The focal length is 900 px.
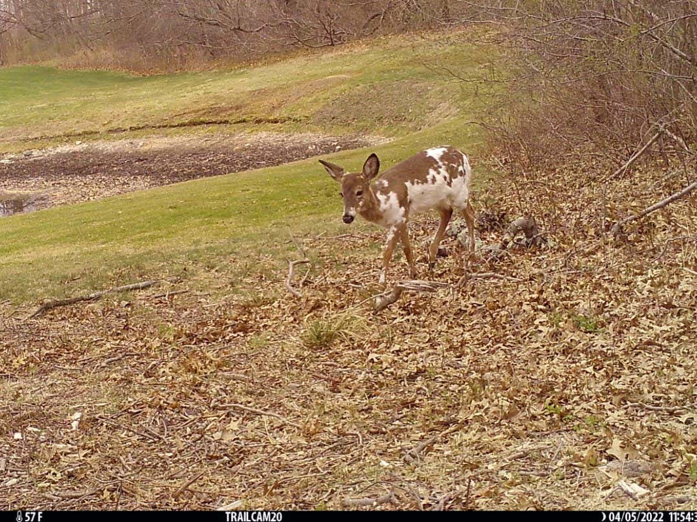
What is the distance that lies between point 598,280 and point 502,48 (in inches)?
413

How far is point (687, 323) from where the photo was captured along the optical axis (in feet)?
23.9

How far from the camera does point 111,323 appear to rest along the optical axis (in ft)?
34.4

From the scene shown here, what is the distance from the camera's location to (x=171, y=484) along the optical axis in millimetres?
5811

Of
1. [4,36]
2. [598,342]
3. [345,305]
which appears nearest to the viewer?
[598,342]

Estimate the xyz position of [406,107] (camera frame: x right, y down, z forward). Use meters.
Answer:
(1.98, -5.23, 30.85)

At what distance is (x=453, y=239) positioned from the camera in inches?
461

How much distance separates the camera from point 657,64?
41.0 ft

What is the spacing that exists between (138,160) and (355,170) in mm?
13502

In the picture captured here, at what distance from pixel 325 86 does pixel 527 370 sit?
30.5 metres

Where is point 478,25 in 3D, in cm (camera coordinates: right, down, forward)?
(330, -599, 2295)

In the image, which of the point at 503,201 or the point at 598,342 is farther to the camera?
the point at 503,201

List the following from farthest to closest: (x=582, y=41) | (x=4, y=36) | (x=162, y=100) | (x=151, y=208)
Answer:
1. (x=4, y=36)
2. (x=162, y=100)
3. (x=151, y=208)
4. (x=582, y=41)

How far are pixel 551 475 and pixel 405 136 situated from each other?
23.5 metres

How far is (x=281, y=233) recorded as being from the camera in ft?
49.1

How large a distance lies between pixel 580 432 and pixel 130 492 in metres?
2.88

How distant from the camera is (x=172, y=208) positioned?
19.2 meters

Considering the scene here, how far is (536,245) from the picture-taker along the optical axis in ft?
34.3

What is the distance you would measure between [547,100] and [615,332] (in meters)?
9.21

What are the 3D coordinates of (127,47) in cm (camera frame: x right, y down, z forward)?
(-1355, -1309, 5509)

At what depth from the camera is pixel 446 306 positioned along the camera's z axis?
892cm

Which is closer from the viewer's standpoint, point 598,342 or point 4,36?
point 598,342

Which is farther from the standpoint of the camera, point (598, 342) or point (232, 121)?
point (232, 121)
